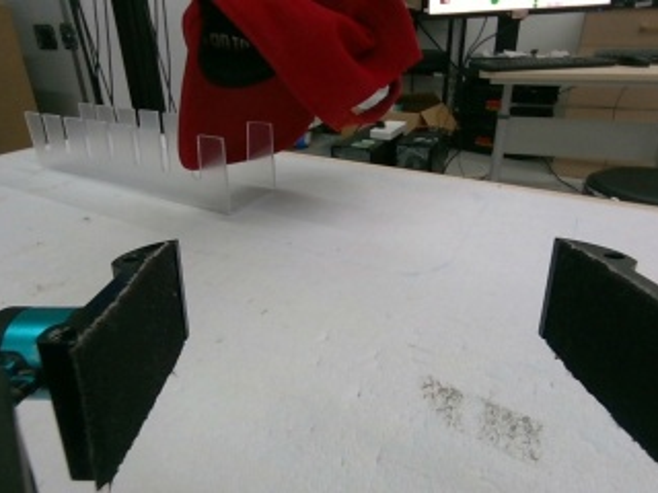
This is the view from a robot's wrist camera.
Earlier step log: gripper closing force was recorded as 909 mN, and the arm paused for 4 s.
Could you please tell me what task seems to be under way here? Placing or picking up a cap
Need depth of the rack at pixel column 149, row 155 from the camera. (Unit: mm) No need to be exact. around 405mm
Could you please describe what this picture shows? A red cap rests on a clear slotted rack on a worn white table, with two black gripper jaws in the foreground and a cluttered workspace behind.
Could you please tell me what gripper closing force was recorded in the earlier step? The recorded gripper closing force was 909 mN.
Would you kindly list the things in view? Red cap, clear slotted rack, white table, black gripper jaws, monitor, keyboard, desk, boxes, stool
